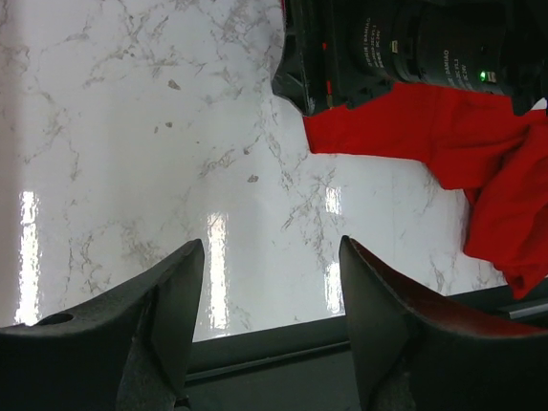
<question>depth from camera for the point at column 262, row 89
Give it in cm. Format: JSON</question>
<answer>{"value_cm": 34.5}</answer>
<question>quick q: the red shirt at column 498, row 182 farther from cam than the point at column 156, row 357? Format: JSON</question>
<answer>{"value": true}</answer>
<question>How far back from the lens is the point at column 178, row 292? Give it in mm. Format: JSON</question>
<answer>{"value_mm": 109}</answer>
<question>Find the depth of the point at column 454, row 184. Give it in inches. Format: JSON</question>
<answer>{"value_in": 17.4}</answer>
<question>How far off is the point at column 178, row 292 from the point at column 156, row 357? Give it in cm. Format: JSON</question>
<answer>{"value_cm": 2.2}</answer>
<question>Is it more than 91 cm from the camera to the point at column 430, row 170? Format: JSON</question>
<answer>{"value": false}</answer>
